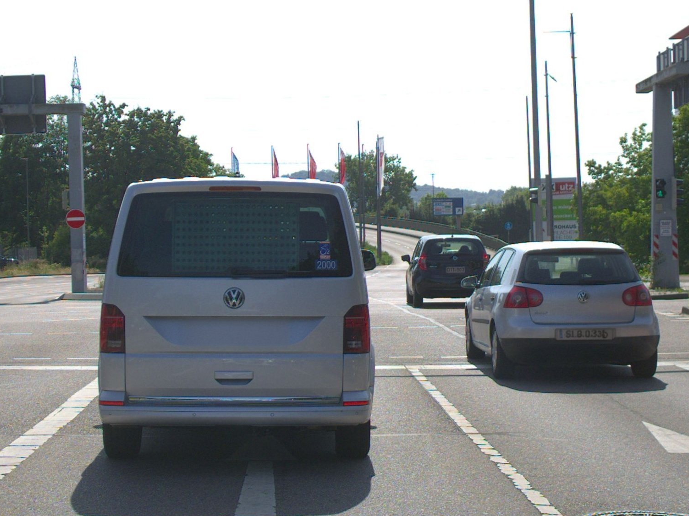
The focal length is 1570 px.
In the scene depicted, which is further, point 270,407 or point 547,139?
point 547,139

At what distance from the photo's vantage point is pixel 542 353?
15959 millimetres

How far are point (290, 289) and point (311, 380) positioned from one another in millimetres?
584

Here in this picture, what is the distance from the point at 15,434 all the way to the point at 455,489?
4140 millimetres

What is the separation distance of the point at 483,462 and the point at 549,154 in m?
39.3

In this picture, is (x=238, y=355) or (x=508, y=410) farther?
(x=508, y=410)

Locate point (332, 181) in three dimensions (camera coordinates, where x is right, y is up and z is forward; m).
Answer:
(-0.08, 0.50, 10.32)

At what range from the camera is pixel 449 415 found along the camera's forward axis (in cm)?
1370

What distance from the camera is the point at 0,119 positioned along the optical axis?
160 feet

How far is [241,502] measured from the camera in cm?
912

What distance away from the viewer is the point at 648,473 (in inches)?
403

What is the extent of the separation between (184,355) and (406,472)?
1.77m

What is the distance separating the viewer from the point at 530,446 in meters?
11.6

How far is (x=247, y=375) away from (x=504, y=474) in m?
1.88

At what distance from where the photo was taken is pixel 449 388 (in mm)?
15874

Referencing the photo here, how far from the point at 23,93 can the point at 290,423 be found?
4040 centimetres

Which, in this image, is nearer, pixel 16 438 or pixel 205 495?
pixel 205 495

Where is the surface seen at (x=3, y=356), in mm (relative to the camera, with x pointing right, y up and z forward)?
(-4294, -1232, 19703)

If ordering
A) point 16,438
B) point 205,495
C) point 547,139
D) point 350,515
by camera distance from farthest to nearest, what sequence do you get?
point 547,139 > point 16,438 > point 205,495 > point 350,515

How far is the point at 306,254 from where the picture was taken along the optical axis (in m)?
9.89

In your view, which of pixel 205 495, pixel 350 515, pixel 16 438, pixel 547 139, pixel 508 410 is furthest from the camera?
pixel 547 139

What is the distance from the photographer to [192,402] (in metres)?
9.76

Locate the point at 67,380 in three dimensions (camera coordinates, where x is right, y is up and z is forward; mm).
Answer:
(-2930, -1289, 16531)
